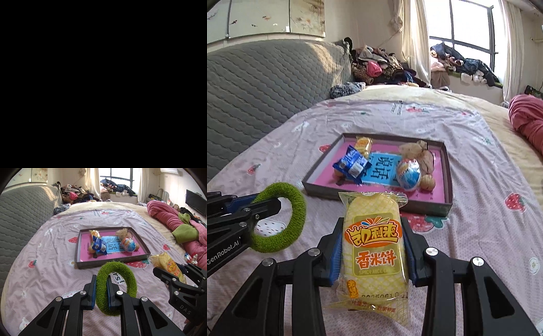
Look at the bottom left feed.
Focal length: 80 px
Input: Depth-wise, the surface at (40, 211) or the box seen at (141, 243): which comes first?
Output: box seen at (141, 243)
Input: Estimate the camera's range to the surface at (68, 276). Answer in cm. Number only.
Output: 25.1
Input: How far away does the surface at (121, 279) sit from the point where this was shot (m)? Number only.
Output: 0.249
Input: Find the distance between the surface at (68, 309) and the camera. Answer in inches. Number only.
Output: 2.5
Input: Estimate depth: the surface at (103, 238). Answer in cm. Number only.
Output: 40.2
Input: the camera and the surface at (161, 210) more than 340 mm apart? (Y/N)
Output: Y
